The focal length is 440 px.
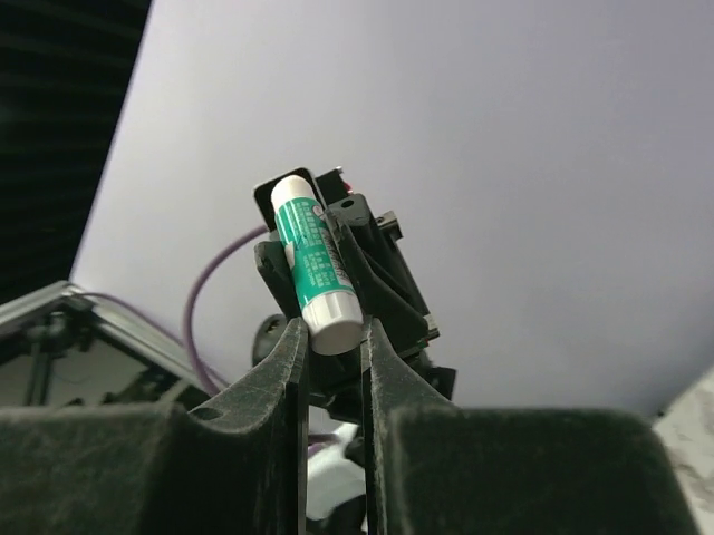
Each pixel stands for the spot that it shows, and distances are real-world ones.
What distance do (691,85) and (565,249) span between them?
0.238m

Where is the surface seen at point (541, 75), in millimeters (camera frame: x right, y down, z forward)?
(227, -245, 543)

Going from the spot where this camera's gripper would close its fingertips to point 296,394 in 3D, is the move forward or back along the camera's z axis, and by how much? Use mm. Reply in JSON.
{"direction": "back", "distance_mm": 64}

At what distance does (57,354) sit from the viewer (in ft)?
2.471

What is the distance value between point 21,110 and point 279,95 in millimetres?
2972

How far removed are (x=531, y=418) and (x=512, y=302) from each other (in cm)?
65.2

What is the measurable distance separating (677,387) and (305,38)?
0.730m

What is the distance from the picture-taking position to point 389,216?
26.9 cm

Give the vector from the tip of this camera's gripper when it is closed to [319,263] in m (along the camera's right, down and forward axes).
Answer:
(-0.008, -0.022, 0.001)

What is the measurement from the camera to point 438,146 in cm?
59.8

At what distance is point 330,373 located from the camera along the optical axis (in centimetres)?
20.8

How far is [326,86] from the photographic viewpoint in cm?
60.4

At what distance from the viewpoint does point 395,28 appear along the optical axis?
1.837 feet

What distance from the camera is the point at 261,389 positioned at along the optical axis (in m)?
0.087

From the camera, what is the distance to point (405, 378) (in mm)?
92

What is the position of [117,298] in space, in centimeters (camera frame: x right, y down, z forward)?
(-44.9, 5.1, 80.3)

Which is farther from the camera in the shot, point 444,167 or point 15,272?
point 15,272

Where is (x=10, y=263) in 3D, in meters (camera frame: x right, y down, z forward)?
(-2.514, -0.051, 3.102)

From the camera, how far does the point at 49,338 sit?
2.448 feet

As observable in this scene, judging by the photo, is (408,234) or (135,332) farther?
(135,332)

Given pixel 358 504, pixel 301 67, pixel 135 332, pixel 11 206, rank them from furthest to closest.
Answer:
pixel 11 206 > pixel 135 332 > pixel 301 67 > pixel 358 504

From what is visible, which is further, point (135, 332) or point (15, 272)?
point (15, 272)

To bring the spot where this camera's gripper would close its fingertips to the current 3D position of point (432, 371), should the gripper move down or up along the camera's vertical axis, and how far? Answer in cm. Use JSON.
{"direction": "down", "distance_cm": 5.1}

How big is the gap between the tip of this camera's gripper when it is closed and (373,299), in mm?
29

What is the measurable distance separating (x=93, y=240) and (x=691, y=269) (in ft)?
3.095

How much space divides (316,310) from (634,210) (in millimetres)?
579

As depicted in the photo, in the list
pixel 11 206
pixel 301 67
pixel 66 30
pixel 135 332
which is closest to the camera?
pixel 301 67
